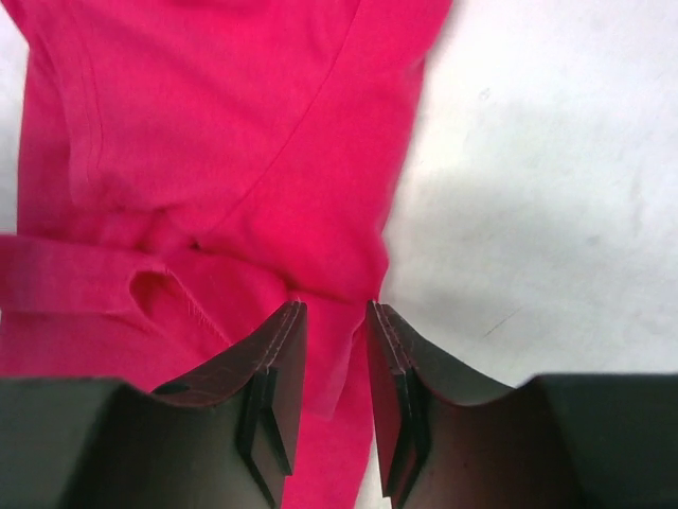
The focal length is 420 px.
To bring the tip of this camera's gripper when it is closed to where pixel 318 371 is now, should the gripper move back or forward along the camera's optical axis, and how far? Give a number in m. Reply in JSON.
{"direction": "forward", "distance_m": 0.042}

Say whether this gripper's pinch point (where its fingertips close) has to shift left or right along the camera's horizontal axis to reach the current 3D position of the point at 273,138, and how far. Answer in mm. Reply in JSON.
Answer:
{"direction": "left", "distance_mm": 27}

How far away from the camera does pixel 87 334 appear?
22.6cm

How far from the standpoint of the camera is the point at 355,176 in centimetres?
19.2

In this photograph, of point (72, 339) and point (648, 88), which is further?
point (72, 339)

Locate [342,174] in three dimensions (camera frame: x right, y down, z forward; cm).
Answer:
(0.3, -3.6, 19.3)

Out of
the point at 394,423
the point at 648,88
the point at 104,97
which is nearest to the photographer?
the point at 394,423

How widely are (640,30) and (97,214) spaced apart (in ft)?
0.91

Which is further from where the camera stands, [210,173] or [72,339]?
[72,339]

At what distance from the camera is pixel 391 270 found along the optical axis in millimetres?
210

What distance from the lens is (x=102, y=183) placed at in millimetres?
207

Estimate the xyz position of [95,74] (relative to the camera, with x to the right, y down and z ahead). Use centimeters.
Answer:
(-12.3, -9.1, 21.0)

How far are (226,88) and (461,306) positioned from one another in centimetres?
15.6

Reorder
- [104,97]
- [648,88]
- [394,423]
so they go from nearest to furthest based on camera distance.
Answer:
[394,423] → [648,88] → [104,97]

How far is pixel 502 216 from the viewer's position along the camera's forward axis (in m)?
0.20

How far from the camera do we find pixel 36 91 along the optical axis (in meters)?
0.23

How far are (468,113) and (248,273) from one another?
0.424ft

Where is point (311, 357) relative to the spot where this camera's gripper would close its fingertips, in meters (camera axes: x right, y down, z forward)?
(-0.008, 0.029, 0.042)

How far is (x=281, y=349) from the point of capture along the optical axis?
3.76 inches

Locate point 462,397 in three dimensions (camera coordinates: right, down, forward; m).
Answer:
(0.011, 0.013, 0.038)

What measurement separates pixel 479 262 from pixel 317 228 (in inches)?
3.17

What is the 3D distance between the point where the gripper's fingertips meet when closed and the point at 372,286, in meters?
0.06

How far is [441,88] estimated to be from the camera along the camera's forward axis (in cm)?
19.8

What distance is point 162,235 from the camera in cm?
21.3

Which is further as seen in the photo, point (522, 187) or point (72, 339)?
point (72, 339)

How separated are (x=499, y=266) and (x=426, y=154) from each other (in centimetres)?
6.5

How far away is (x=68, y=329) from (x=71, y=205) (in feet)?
0.23
